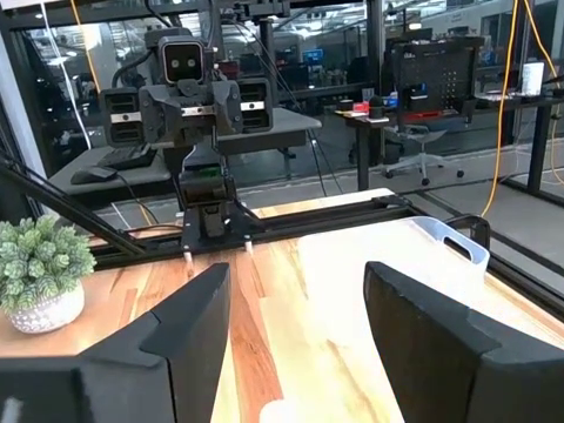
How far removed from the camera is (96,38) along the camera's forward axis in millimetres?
3232

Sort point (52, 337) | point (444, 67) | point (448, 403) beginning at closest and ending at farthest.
point (448, 403), point (52, 337), point (444, 67)

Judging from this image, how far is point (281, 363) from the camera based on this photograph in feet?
1.307

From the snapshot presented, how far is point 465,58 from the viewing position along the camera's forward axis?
223.1 cm

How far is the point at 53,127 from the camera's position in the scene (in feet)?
10.883

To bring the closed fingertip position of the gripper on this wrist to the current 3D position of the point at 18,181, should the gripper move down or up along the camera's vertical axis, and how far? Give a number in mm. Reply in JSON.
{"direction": "up", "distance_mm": 65}

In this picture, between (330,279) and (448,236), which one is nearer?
(448,236)

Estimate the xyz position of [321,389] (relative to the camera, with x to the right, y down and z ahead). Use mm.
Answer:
(37, 170, 363)

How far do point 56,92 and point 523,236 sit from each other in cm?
378.8

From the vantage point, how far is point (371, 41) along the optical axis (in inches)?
131.72

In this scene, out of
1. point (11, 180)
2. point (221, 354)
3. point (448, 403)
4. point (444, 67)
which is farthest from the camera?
point (444, 67)

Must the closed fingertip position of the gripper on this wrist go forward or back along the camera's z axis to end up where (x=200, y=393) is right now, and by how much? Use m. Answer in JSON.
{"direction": "back", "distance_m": 0.034}

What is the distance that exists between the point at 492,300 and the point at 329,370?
0.745ft

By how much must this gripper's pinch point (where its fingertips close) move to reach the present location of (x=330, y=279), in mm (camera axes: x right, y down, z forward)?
(63, 78, 435)

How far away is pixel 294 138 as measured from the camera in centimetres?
105.0

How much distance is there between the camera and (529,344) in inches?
2.43

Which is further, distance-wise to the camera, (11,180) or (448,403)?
(11,180)

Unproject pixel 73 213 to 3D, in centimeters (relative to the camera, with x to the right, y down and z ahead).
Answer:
(-33.4, 0.3, 59.4)

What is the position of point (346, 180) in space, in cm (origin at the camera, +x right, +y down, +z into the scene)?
(58.3, -28.4, 349.9)

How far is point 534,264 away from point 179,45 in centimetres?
229.0

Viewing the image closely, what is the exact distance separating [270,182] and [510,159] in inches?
89.53

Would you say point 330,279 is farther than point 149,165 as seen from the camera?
No

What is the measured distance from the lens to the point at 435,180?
349.0cm

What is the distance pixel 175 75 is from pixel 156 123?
57mm

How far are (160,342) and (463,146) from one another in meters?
4.160

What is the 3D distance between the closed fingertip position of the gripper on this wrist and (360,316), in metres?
0.376

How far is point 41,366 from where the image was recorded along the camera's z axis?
1.33 inches
